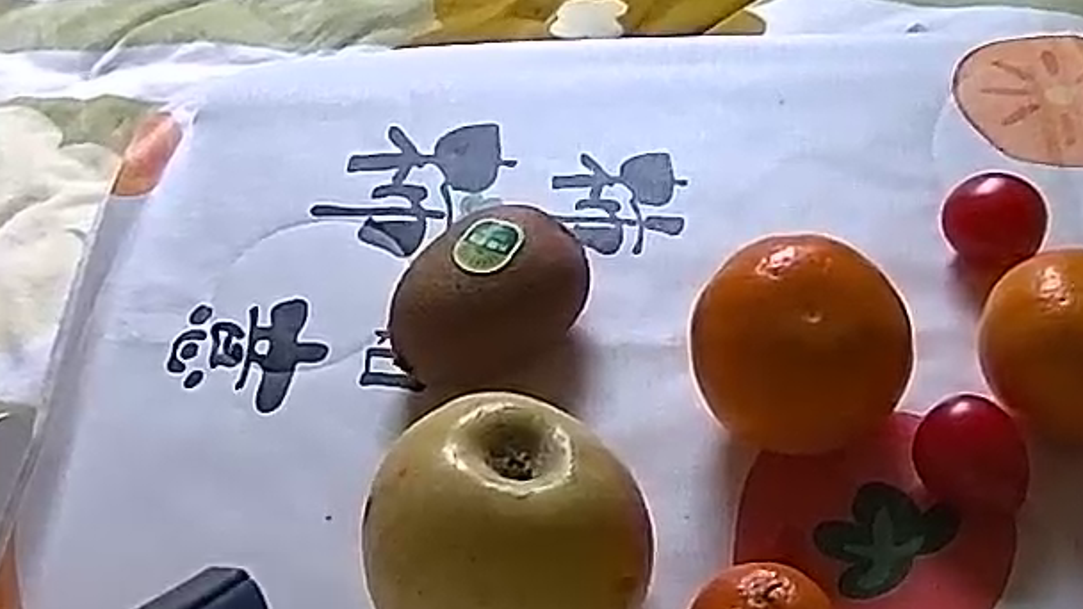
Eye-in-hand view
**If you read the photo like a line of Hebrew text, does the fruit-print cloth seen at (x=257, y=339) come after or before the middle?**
after

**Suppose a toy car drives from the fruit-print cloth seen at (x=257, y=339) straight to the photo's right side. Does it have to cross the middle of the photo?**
yes

